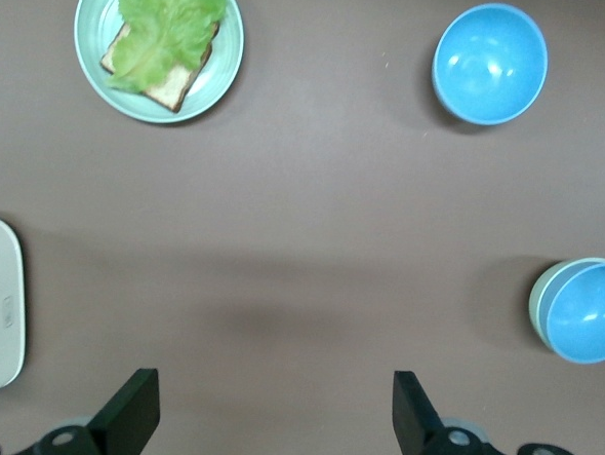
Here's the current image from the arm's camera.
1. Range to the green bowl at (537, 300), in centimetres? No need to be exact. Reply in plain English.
The green bowl at (537, 300) appears at a camera distance of 51 centimetres.
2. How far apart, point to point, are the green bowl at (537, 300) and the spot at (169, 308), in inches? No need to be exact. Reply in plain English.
Straight-line distance, the green bowl at (537, 300) to the spot at (169, 308): 19 inches.
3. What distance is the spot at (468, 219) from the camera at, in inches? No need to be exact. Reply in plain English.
In this image, the depth of the spot at (468, 219) is roughly 21 inches.
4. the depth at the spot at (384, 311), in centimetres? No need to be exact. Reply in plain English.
The spot at (384, 311) appears at a camera distance of 54 centimetres.
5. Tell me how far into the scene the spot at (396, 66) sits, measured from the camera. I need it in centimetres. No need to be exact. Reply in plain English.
The spot at (396, 66) is at a depth of 50 centimetres.
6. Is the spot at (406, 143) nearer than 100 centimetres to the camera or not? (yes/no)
yes
